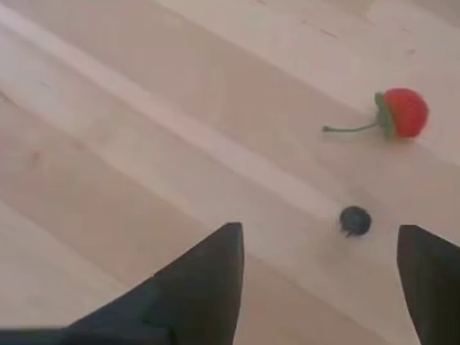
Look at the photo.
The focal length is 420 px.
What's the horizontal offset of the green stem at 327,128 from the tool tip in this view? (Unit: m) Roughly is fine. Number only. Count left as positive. -0.01
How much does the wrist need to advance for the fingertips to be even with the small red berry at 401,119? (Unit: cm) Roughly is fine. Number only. 11
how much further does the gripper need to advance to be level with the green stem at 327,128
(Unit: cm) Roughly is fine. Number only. 12
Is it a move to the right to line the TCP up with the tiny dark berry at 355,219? Yep.
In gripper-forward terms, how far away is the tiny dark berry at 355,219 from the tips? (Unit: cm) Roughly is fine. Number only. 9
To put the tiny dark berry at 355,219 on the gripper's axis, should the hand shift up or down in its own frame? down
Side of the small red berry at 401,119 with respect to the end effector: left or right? right
